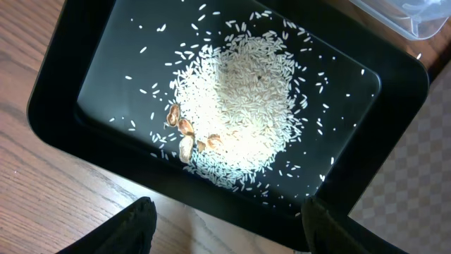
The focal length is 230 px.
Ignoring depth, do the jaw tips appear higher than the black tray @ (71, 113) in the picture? No.
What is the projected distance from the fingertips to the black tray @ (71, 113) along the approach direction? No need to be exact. 12 centimetres ahead.
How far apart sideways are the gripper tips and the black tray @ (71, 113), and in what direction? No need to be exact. 14 centimetres to the left, approximately.
